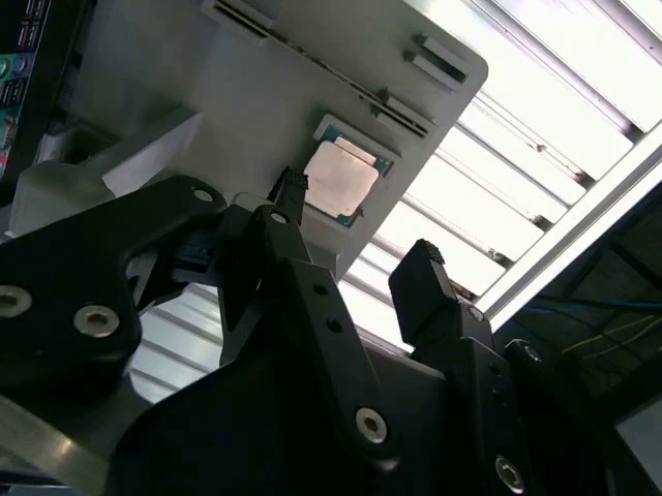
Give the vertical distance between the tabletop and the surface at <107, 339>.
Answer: 22.2 centimetres
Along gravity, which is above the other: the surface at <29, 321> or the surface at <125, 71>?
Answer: the surface at <29, 321>
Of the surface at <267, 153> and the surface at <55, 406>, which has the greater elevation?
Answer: the surface at <55, 406>
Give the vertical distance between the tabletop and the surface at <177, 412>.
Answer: 22.9 centimetres
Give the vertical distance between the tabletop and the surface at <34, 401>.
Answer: 23.1 centimetres
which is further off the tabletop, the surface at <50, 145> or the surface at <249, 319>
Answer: the surface at <249, 319>
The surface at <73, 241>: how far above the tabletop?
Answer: 20.3 centimetres
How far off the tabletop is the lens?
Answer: 26.9 centimetres
